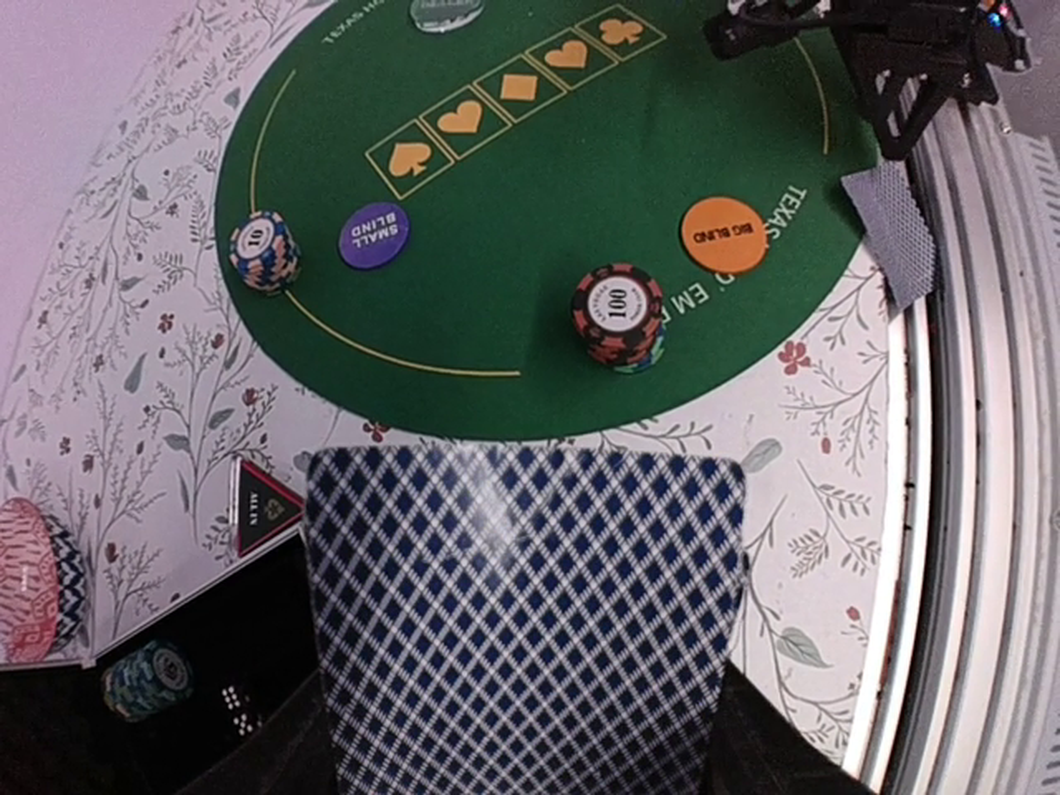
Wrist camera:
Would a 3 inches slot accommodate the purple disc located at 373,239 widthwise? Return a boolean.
true
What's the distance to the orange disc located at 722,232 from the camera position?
11.5 inches
